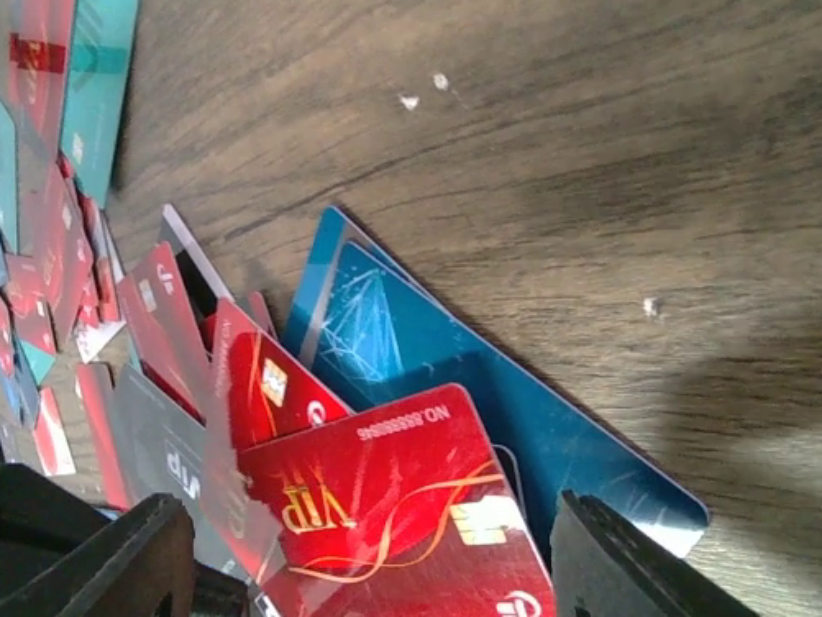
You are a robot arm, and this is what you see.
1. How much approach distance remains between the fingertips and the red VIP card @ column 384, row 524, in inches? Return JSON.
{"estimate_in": 1.4}
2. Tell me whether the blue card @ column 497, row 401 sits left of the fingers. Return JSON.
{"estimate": false}
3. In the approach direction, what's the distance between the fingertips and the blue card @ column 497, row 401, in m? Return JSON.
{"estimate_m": 0.028}
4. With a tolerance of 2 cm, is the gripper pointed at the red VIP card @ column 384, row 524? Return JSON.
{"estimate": false}
